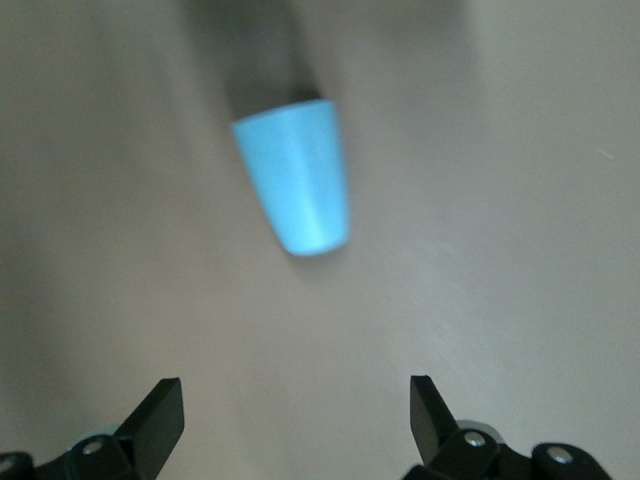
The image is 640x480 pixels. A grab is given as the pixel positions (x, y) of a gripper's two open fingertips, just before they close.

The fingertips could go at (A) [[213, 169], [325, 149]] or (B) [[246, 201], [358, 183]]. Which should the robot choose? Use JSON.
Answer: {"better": "B", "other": "slips"}

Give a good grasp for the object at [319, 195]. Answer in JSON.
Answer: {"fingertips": [[246, 197], [355, 170]]}

